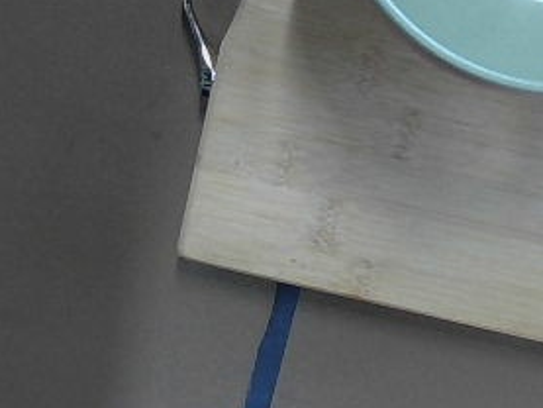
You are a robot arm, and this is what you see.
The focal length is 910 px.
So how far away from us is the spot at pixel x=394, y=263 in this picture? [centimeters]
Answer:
33.0 centimeters.
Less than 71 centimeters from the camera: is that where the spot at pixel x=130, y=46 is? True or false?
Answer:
True.
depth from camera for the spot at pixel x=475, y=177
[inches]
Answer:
12.8 inches.
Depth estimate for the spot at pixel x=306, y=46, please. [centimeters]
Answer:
32.1 centimeters.
